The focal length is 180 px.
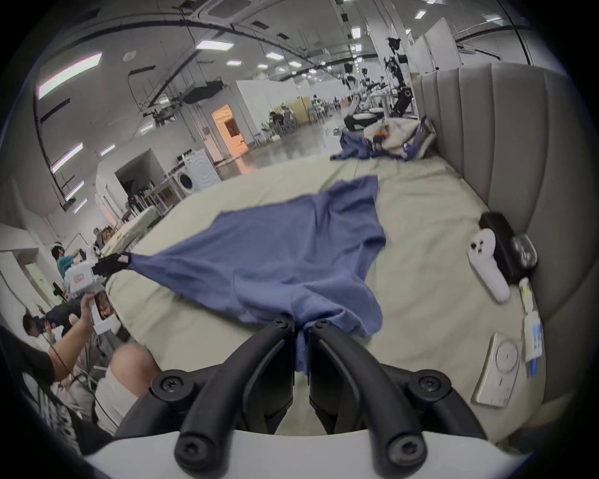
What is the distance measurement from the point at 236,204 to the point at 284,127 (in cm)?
668.0

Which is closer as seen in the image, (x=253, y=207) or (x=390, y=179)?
(x=390, y=179)

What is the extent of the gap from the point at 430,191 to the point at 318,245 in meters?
0.346

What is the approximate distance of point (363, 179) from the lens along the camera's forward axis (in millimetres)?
497

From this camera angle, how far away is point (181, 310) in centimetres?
35.7

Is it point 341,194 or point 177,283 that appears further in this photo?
point 341,194

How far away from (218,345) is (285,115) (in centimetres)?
737.4

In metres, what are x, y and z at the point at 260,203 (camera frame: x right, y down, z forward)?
(-0.153, -0.143, 0.674)

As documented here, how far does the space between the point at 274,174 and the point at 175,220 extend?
2.527ft

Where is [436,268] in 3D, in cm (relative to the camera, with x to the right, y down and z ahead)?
(23.2, 4.8, 24.0)

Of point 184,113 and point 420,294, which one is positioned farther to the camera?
point 184,113

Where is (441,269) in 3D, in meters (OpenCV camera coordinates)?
(0.239, 0.050, 0.235)

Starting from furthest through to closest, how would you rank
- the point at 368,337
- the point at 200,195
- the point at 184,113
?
the point at 184,113 → the point at 200,195 → the point at 368,337

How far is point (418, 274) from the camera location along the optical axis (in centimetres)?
24.9

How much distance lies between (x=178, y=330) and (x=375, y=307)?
41.2 cm

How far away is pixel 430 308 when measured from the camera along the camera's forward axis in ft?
0.658

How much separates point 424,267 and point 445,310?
0.284 ft

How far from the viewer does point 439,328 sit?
0.572 feet

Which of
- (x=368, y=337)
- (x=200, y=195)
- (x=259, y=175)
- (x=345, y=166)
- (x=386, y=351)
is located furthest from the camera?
(x=200, y=195)

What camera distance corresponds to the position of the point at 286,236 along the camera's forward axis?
40.7 centimetres

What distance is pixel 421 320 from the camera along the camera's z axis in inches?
7.69

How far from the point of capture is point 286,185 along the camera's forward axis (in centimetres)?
72.7

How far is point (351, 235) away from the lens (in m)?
0.353
